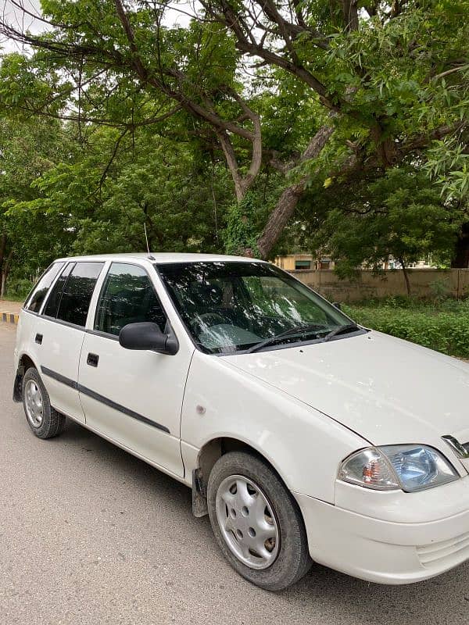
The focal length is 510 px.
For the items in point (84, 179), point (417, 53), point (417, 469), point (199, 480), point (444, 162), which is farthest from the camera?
point (84, 179)

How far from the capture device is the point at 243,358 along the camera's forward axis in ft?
9.55

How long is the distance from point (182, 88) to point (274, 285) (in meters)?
6.79

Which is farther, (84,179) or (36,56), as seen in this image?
(84,179)

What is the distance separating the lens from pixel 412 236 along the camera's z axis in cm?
1443

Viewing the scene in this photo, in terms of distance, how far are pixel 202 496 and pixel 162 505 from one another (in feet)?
2.43

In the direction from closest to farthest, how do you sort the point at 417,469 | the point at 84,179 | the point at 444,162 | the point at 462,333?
the point at 417,469 → the point at 444,162 → the point at 462,333 → the point at 84,179

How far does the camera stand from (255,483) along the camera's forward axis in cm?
256

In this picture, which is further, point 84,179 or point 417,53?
point 84,179

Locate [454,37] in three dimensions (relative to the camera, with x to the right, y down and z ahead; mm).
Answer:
(2523, -3159, 5805)

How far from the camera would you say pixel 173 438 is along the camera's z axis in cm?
304

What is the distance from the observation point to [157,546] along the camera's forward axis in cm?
304

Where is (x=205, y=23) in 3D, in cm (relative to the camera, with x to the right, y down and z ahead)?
(-47, -472, 827)

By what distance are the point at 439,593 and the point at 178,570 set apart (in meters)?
1.37

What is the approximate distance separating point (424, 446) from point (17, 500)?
2.87m

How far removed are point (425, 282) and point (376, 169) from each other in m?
6.71

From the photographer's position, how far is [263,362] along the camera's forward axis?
113 inches

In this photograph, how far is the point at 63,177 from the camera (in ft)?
39.9

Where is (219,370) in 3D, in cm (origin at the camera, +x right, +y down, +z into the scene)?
(-8, 32, 280)

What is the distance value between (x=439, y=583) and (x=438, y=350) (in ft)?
18.6

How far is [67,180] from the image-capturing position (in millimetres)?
12367

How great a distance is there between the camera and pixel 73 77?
375 inches

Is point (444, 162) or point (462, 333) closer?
point (444, 162)
